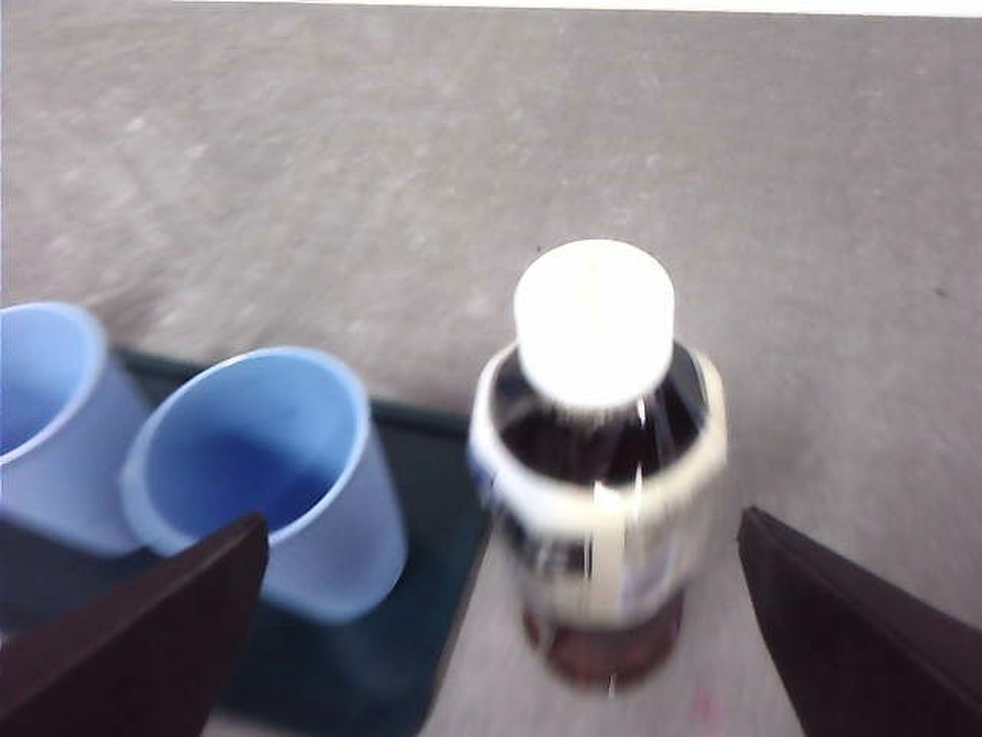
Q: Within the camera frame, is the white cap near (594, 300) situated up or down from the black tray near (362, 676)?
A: up
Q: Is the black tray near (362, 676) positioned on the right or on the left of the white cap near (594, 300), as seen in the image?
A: left
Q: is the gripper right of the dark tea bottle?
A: no
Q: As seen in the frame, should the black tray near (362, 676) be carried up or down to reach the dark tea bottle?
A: up
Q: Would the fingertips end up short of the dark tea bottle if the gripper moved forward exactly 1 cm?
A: yes
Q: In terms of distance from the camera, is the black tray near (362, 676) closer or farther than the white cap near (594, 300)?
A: farther
